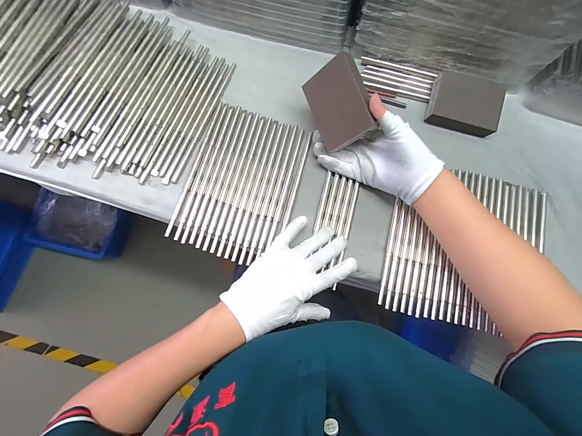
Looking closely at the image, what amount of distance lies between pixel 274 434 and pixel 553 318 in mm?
262

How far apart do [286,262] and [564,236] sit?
1.275ft

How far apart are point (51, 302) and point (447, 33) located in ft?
4.703

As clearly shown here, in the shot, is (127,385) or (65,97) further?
(65,97)

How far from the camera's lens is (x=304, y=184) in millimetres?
370

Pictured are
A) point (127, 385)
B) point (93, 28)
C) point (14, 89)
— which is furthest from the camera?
point (93, 28)

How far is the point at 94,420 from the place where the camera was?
238 millimetres

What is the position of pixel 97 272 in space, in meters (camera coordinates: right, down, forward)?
(-0.757, 0.212, 1.015)

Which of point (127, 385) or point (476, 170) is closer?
point (127, 385)

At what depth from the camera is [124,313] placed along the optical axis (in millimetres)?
1053

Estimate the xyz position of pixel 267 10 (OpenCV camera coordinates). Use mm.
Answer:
(-36, -313, 391)

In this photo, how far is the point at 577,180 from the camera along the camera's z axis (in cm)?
37.8

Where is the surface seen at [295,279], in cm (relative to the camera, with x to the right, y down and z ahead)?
(0.6, 7.3, 30.9)

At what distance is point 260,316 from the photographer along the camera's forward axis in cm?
27.9

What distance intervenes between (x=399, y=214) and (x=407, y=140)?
4.19 inches

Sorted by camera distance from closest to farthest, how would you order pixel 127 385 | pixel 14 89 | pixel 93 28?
1. pixel 127 385
2. pixel 14 89
3. pixel 93 28

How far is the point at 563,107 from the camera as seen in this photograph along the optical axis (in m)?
0.405

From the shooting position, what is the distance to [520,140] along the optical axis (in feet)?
1.300

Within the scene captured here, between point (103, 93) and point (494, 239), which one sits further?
point (103, 93)

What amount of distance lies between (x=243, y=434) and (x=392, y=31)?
493mm

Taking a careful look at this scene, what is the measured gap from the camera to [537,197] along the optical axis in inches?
14.60

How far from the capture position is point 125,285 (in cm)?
105.7

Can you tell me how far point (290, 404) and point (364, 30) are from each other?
1.535ft
